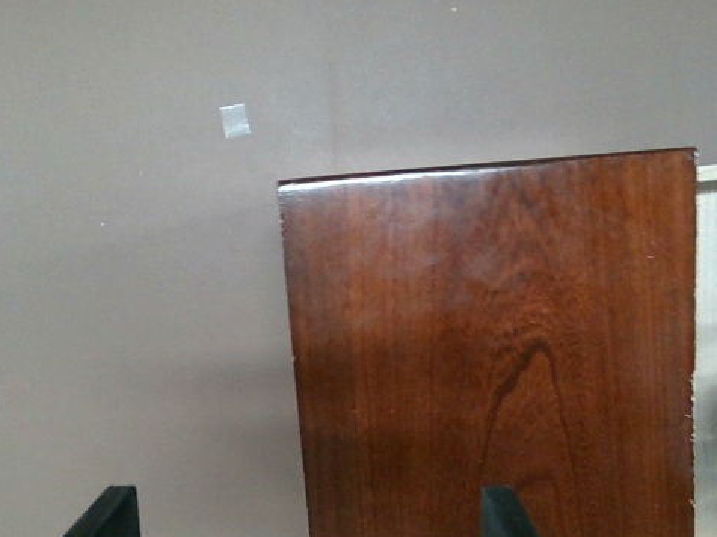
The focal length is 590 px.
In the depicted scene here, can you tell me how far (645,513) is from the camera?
0.388m

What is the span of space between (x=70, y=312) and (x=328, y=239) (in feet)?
1.139

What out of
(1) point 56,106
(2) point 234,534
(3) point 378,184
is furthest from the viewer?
(2) point 234,534

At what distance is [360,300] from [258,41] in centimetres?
31.4

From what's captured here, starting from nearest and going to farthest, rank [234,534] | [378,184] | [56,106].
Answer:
[378,184] < [56,106] < [234,534]

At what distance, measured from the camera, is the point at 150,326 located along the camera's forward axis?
57.7cm

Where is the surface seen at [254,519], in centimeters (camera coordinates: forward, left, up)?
(59.6, 11.0, -26.6)

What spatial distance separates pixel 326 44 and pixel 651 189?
0.325 m

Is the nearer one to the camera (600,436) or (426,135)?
(600,436)

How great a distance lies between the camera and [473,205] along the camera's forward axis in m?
0.368

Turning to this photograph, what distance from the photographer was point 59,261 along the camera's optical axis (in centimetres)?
56.8

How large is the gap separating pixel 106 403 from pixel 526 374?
1.398 ft

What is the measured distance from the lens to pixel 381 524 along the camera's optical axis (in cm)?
38.4

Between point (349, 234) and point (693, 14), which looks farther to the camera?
point (693, 14)

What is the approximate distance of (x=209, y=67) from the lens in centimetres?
55.8

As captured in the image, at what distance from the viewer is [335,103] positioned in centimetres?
56.5

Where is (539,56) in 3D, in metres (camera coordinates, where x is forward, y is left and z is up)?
(0.567, -0.168, 0.197)

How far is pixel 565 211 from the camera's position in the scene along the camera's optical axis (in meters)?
0.370

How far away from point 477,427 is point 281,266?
0.889 ft

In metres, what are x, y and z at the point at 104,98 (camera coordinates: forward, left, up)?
(0.557, 0.244, 0.163)

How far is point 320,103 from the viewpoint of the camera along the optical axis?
1.853 feet

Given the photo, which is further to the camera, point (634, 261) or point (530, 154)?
point (530, 154)

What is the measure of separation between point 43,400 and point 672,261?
0.578 meters
